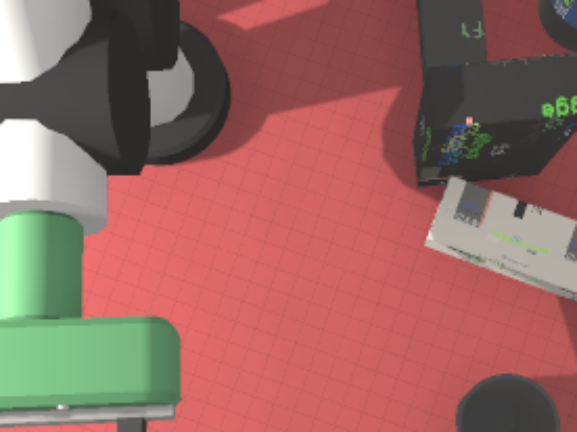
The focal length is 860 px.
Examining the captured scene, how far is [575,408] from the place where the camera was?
2.115 feet

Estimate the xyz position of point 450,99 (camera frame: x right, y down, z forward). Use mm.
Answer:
(98, -70, 525)

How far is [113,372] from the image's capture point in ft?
1.34

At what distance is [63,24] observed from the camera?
1.428ft

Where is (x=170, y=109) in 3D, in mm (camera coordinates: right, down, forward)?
(-87, -78, 660)

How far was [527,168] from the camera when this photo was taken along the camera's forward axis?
0.65 m

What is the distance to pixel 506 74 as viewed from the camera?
52.5 cm

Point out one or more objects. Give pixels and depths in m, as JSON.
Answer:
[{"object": "cup", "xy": [506, 426], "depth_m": 0.643}, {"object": "box", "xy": [555, 253], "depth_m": 0.629}]

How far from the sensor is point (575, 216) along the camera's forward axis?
671mm

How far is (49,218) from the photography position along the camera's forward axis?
1.450 feet

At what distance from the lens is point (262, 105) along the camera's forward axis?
0.71 m
